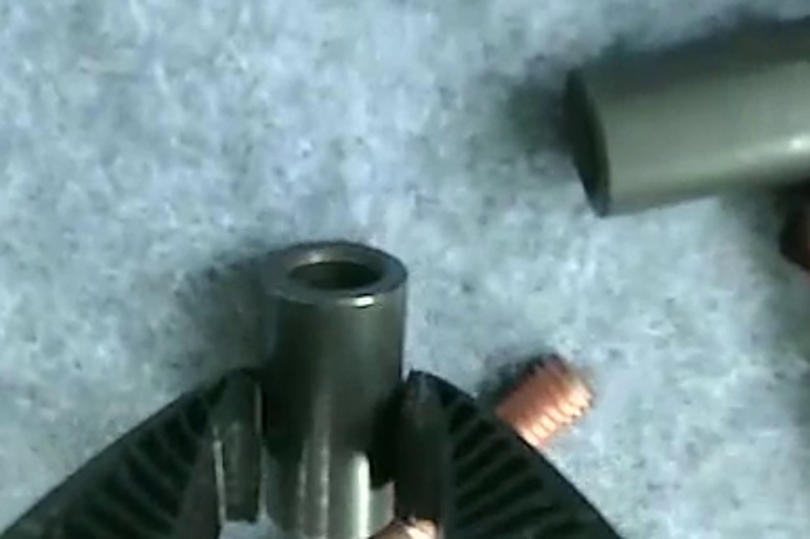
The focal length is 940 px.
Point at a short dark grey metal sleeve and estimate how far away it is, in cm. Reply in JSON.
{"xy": [336, 294], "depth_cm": 10.6}
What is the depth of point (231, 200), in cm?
11.9
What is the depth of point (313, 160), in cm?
11.7
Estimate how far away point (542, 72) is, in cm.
11.3
